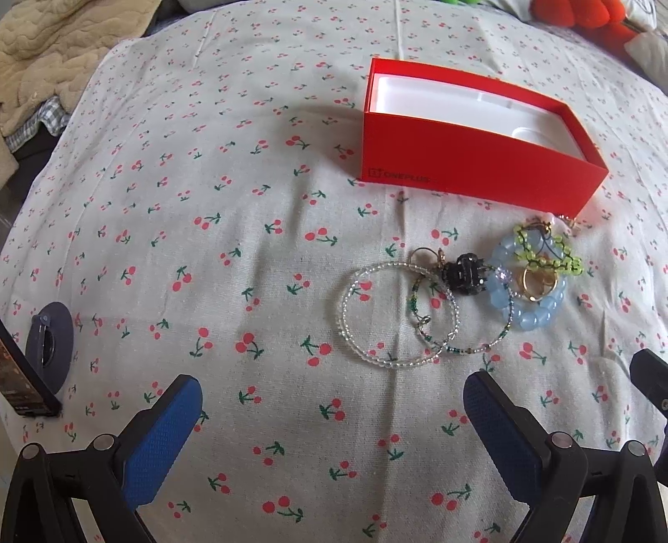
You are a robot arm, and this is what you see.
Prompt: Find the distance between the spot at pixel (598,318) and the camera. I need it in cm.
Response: 14.6 cm

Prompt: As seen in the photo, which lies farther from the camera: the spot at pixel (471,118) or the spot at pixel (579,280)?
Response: the spot at pixel (471,118)

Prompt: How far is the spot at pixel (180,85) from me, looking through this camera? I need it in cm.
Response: 30.7 cm

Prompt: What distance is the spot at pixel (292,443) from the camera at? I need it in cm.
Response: 12.8 cm

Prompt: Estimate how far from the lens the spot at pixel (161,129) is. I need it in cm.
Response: 25.6 cm

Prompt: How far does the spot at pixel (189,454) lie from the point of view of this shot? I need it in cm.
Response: 12.5 cm

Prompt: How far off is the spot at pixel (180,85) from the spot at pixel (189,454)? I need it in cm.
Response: 41.3 cm

